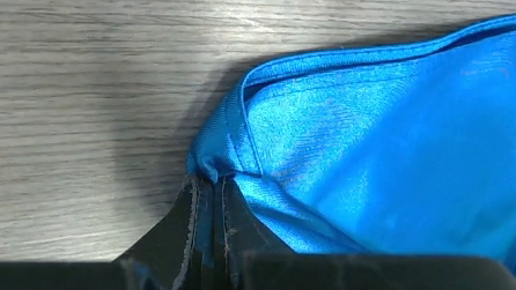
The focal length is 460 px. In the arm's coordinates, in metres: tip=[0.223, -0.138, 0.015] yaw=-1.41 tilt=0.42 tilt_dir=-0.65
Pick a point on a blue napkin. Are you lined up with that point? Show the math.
Blue napkin: pixel (441, 146)
Spot straight below the gripper: (206, 175)
Offset right in the image ~ 0.101 m
Offset up in the image ~ -0.009 m (as if seen from straight overhead; perspective puts the point's pixel above the landing spot)
Image right, in the arm's axes = (cos(yaw), sin(yaw)) = (cos(-1.41), sin(-1.41)) = (0.160, -0.987)
Image up, in the arm's axes = (-sin(yaw), cos(yaw)) = (0.987, 0.160)
Move = offset right * image right + offset up * image up = 0.101 * (0.160, -0.987) + (-0.009) * (0.987, 0.160) = (0.007, -0.101) m
Target = tip + move = (0.223, -0.138) + (0.007, -0.101) = (0.230, -0.239) m
Length of the move = sqrt(0.007**2 + (-0.101)**2) = 0.101 m
Lined up (within 0.02 m)? 0.101 >= 0.02, so no
